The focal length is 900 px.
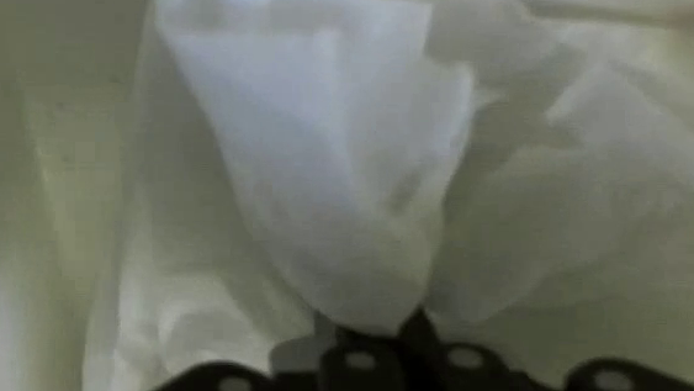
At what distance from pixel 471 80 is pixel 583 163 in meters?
0.022

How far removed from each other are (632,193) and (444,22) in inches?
1.58

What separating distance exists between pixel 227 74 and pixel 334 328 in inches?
1.74

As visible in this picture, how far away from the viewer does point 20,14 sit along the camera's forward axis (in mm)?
166

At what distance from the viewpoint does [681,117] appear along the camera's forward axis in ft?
0.498

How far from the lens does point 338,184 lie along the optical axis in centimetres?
14.3

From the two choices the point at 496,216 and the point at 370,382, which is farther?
the point at 496,216

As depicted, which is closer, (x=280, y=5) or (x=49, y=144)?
(x=280, y=5)

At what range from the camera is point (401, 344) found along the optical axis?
0.459 ft

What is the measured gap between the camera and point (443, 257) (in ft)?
0.512

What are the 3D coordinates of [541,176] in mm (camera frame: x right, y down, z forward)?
(30, -3, 152)

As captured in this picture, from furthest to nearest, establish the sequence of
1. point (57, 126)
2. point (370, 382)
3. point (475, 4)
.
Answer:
point (57, 126)
point (475, 4)
point (370, 382)

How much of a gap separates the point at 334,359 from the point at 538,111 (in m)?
0.053

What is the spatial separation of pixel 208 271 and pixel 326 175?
36mm

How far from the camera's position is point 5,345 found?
0.183m

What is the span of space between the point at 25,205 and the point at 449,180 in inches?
3.53

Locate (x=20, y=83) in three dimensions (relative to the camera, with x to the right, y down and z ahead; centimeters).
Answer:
(-6.5, -2.3, 17.4)

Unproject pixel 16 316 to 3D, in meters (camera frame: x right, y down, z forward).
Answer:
(-0.071, 0.026, 0.186)

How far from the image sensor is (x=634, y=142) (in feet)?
0.494

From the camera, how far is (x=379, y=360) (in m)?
0.130

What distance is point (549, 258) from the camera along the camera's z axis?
0.512 ft

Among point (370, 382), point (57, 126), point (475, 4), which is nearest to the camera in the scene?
point (370, 382)

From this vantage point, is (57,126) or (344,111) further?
(57,126)
